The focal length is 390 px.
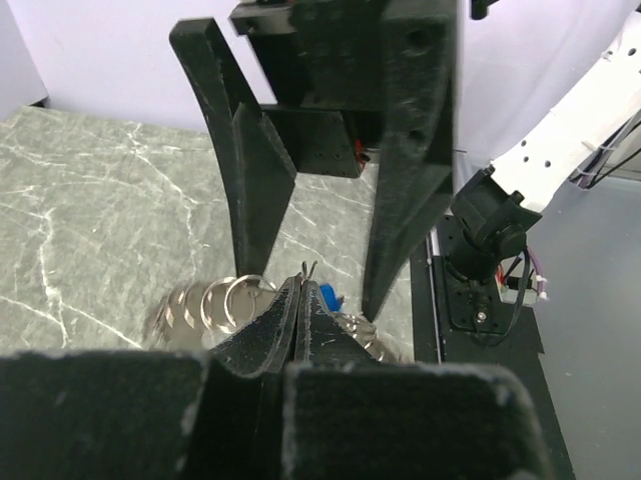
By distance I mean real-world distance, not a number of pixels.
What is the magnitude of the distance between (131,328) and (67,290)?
10.0cm

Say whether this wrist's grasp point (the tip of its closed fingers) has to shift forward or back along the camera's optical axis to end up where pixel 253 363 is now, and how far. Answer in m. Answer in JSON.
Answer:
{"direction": "back", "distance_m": 0.077}

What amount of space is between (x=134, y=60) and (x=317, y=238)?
1.508 ft

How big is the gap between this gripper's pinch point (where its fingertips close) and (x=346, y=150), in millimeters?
84

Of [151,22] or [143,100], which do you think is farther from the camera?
[143,100]

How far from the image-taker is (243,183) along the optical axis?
17.9cm

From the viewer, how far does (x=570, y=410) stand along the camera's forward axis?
1.382 ft

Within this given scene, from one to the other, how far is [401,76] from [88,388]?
12.8cm

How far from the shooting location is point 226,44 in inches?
6.17

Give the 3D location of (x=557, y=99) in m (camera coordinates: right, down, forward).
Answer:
(0.399, -0.240, 0.650)

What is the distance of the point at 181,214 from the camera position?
22.23 inches

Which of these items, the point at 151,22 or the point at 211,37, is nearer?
the point at 211,37

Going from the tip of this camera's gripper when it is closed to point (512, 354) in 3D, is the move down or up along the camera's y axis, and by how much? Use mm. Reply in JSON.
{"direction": "down", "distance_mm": 115}

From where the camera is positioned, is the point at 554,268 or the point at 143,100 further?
the point at 143,100

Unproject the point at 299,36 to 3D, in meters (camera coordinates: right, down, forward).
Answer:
(-0.007, -0.080, 0.151)

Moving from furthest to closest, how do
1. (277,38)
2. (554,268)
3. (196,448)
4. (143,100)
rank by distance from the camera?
(143,100) > (554,268) > (277,38) > (196,448)

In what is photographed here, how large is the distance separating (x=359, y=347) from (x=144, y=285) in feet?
1.485

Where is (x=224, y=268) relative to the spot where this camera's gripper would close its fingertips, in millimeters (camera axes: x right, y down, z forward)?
(-116, 16, 358)

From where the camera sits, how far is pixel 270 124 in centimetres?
19.3

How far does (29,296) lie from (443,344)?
0.488 m

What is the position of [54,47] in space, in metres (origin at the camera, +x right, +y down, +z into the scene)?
(-0.459, -0.339, 0.673)

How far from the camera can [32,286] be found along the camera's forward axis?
1.512 ft

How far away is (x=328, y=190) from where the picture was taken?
63.2cm

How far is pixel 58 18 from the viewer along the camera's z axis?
0.636m

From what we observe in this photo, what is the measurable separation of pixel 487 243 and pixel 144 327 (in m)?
0.399

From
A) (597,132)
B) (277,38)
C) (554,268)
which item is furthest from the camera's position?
(554,268)

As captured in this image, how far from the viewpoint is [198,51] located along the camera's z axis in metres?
0.155
